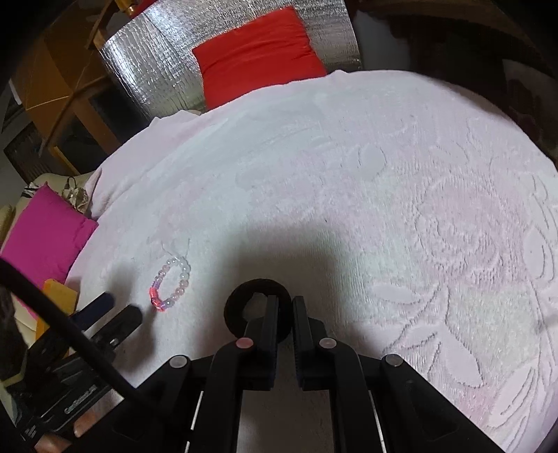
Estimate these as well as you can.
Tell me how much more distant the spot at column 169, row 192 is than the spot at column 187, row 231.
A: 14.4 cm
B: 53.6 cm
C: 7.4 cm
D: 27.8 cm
C

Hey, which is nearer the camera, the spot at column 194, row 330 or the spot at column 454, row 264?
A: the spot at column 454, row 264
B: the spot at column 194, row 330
A

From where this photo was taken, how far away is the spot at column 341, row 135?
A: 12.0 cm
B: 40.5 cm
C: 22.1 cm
C

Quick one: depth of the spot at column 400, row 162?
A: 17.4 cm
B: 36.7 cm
A

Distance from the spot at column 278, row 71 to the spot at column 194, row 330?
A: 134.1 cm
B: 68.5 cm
B

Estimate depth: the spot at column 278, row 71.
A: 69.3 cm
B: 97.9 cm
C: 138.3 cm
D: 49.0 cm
D

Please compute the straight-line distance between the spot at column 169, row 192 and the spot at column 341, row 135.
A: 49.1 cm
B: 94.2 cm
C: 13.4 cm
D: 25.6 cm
D

